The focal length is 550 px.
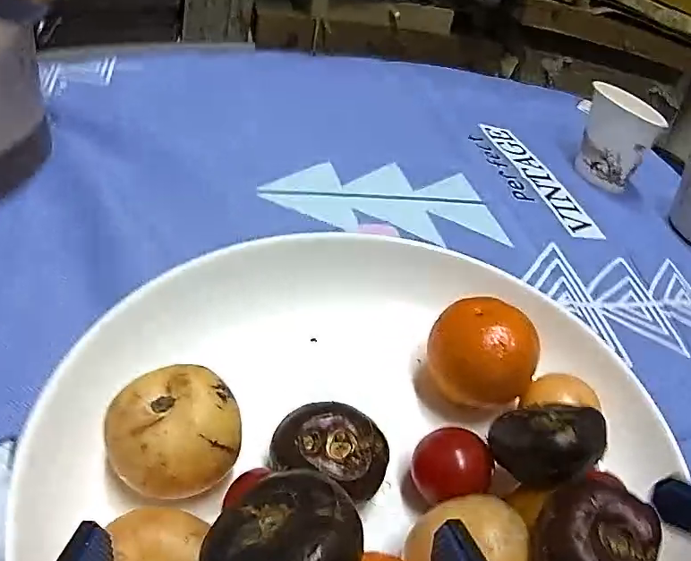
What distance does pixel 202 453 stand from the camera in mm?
157

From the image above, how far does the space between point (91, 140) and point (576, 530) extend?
391mm

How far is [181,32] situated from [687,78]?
148.6 cm

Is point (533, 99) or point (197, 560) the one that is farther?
point (533, 99)

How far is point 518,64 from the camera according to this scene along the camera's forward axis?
4.274 ft

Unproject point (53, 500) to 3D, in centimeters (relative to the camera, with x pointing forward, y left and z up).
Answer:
(14.7, 9.3, -6.8)

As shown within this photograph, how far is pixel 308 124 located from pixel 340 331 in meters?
0.24

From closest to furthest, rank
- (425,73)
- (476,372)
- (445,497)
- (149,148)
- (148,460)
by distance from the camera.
(148,460), (445,497), (476,372), (149,148), (425,73)

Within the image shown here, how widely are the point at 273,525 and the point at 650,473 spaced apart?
173 millimetres

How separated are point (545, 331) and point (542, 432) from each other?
0.10m

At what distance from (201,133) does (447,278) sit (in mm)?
231

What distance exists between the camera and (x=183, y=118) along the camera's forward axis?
1.346ft

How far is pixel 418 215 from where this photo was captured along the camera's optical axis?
358 mm

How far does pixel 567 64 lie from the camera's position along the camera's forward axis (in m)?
1.29

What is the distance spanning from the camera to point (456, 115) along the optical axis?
0.51 m

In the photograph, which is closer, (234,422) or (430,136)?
(234,422)

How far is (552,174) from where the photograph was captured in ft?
1.50

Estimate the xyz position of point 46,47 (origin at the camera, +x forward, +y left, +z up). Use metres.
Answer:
(1.110, 0.682, 0.600)

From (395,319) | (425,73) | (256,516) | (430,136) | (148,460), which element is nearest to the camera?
(256,516)

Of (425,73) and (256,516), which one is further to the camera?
(425,73)

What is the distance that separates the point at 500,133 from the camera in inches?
19.71

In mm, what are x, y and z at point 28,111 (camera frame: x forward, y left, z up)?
(321, 209, 126)

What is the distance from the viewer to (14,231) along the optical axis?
11.33 inches
